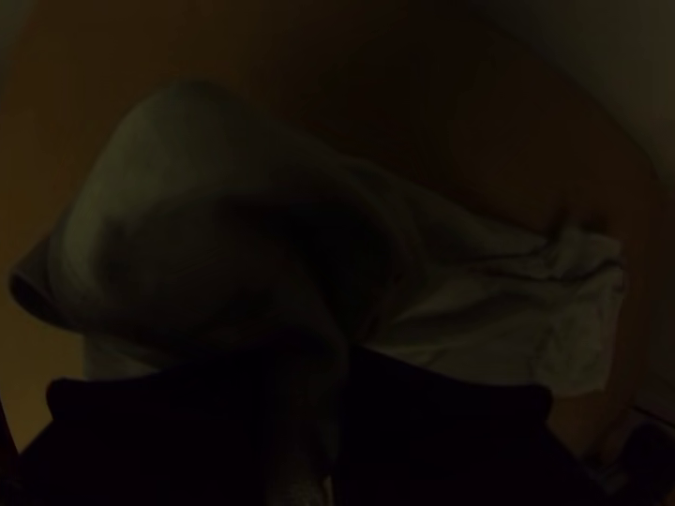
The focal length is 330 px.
Operator: Quick one: depth of pixel (337, 58)?
Robot: 0.218 meters
Operator: Pixel (282, 102) is how far from the camera?
Robot: 0.208 meters
Operator: please estimate depth for pixel (454, 197)
Robot: 0.254 meters
Operator: Report the depth value at pixel (536, 86).
Robot: 0.287 meters
Operator: In this picture, how far from the camera is pixel (369, 143)?
Robot: 0.229 meters
Operator: What's the z-distance of pixel (351, 152) from the camera?
Robot: 0.225 meters
Operator: Compute the depth of pixel (205, 30) in camera coordinates.
Robot: 0.186 meters
